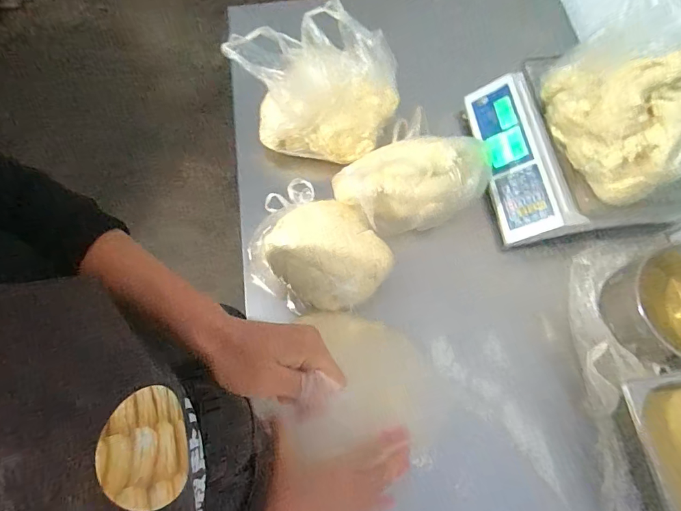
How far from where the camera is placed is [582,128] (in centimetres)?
69.6

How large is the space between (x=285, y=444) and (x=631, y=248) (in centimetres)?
68.4

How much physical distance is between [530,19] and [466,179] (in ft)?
2.03

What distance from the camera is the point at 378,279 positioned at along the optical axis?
0.71 m

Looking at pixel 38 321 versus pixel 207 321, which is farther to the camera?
pixel 207 321

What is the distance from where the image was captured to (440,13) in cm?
112.6

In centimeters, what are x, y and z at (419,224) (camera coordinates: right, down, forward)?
(14.0, -5.7, 77.2)

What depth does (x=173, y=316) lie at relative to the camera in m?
0.37

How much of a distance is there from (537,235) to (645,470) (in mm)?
390

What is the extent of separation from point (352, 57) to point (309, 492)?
0.69m

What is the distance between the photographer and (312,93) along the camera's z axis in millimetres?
768

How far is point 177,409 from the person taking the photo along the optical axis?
1.050 ft

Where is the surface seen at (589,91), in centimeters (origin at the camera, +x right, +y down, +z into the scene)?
(37.7, -25.0, 66.2)

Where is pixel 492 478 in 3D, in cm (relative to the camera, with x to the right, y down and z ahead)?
(23.2, 34.4, 67.6)

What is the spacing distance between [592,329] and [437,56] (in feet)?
2.77

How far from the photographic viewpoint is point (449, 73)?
1.22 meters

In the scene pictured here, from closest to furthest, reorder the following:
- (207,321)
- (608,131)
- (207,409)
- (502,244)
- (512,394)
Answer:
(207,321)
(207,409)
(608,131)
(512,394)
(502,244)

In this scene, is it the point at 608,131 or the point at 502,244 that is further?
the point at 502,244

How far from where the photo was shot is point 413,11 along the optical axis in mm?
1136

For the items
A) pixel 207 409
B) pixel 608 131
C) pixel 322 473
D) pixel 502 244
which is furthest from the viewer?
pixel 502 244

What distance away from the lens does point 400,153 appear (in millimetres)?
739

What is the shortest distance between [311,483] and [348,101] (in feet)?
2.05
